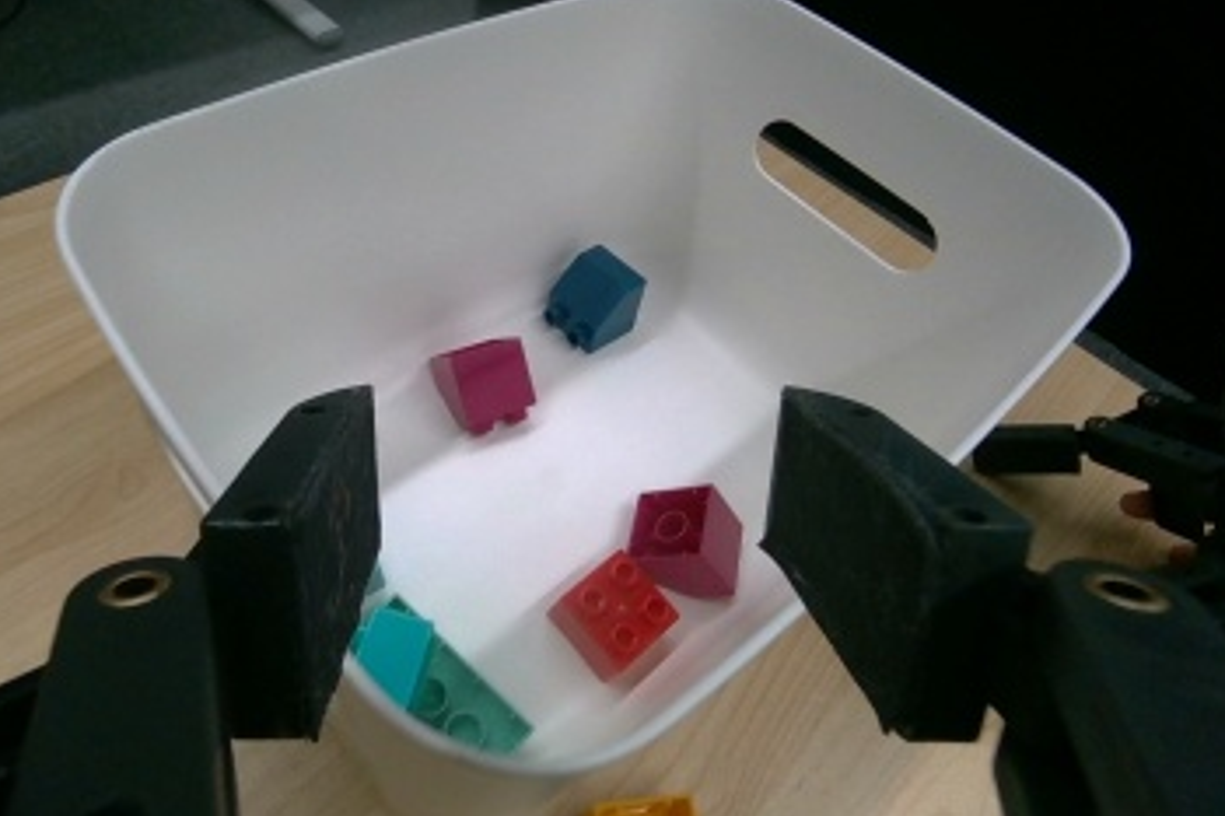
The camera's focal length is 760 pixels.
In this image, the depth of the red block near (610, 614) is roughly 0.261 m.
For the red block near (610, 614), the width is 0.034 m.
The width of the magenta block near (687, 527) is 0.042 m.
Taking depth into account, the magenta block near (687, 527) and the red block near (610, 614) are 0.043 m apart.
